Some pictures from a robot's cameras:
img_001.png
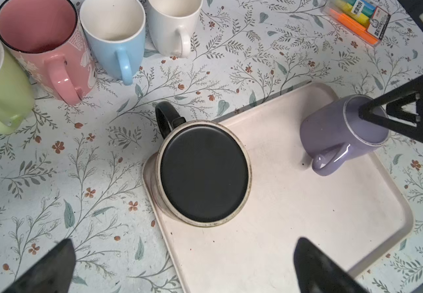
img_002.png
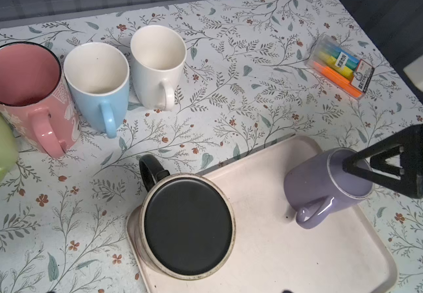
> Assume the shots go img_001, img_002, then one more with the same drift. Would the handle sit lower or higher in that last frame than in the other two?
lower
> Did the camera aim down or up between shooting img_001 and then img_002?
up
